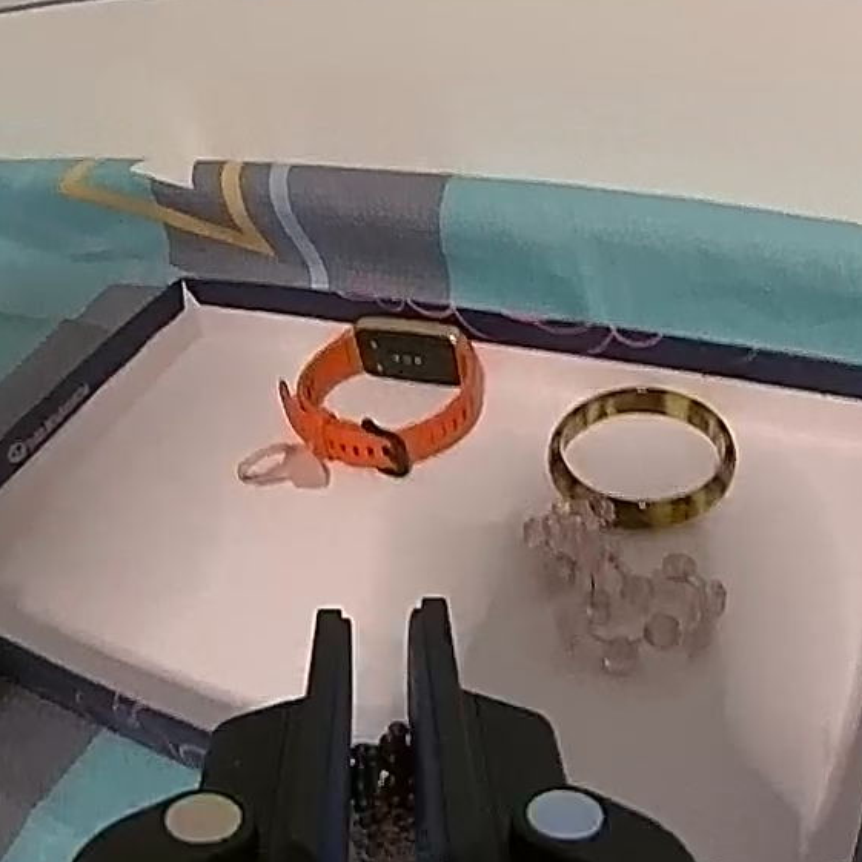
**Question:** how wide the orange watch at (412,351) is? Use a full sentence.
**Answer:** Width-wise, the orange watch at (412,351) comes in at 7.0 centimetres.

